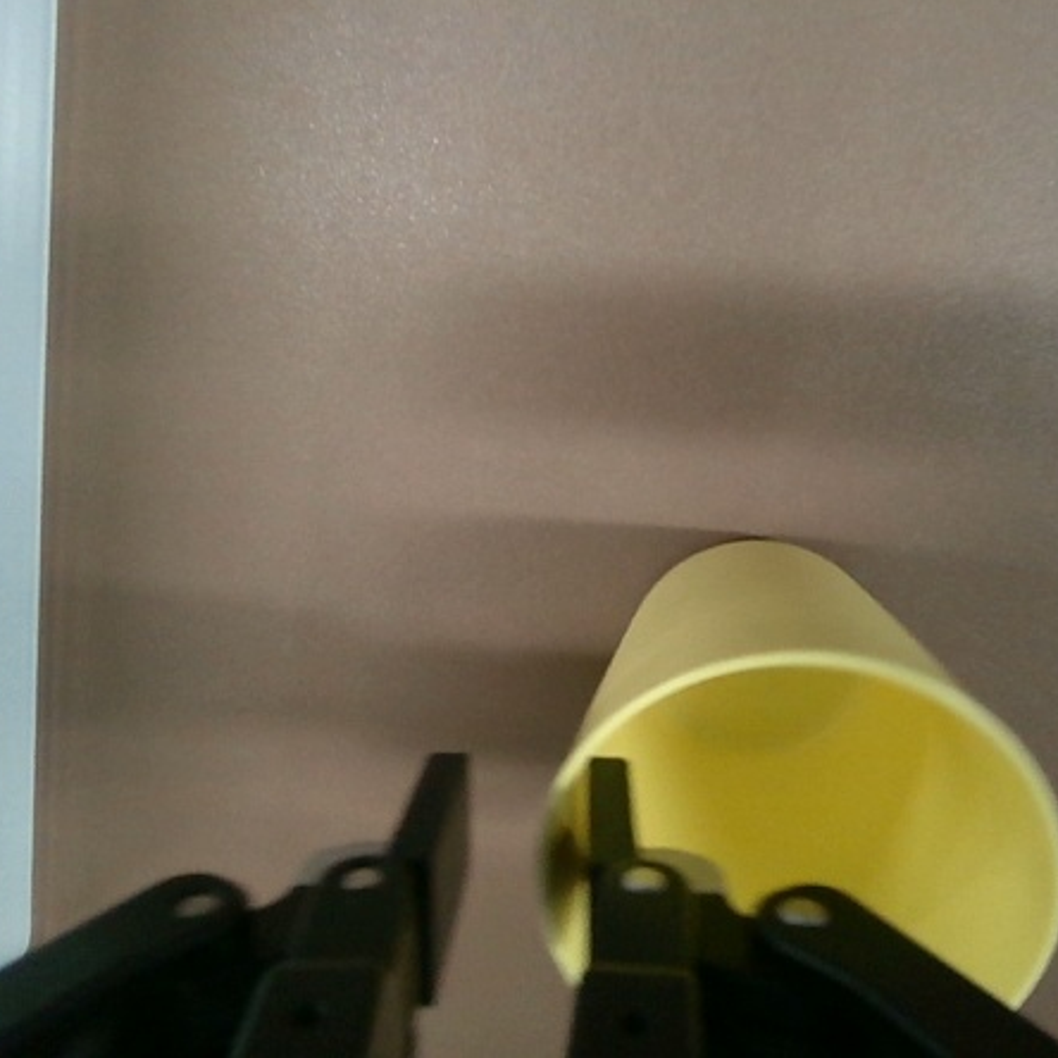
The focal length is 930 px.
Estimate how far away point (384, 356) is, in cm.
19.9
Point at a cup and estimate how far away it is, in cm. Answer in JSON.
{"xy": [794, 737], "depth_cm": 21.2}
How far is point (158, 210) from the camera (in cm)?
19.3
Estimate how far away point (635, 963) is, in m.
0.096
